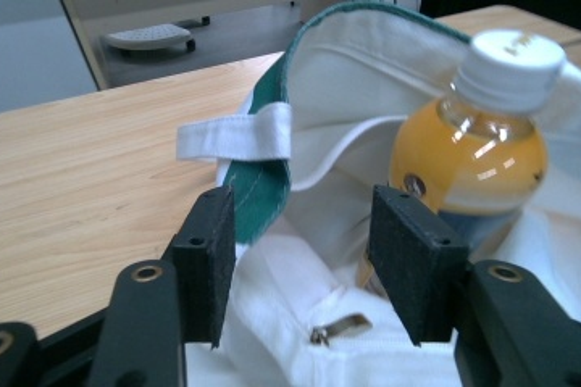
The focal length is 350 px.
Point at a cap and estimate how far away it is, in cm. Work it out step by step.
Location: (509, 68)
Edge pixels: (469, 53), (550, 89)
Size in pixels = √((550 − 469)² + (89 − 53)²) = 89 px
True size ≈ 2.9 cm
Distance from the camera = focal length × true size ÷ size in pixels = 350 × 2.9 ÷ 89 = 11.4 cm
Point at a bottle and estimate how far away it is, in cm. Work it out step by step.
Location: (468, 150)
Edge pixels: (448, 95), (544, 168)
Size in pixels = √((544 − 448)² + (168 − 95)²) = 121 px
True size ≈ 4.6 cm
Distance from the camera = focal length × true size ÷ size in pixels = 350 × 4.6 ÷ 121 = 13.3 cm
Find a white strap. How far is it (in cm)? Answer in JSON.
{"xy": [246, 137], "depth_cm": 17.1}
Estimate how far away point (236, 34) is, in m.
1.964
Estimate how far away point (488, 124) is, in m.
0.129
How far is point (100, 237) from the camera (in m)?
0.273
